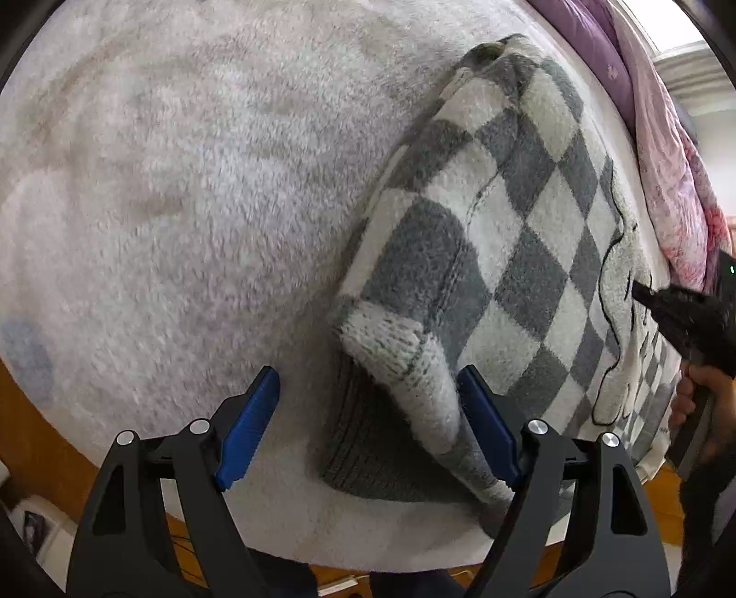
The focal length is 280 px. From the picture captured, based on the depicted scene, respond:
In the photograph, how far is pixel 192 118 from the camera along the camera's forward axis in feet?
0.379

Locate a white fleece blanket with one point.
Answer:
[184, 184]

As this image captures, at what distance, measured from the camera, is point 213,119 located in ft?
0.391

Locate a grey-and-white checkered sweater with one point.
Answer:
(519,221)

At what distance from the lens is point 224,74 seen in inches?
4.75

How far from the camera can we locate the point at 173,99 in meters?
0.110

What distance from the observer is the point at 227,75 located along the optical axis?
0.121 m
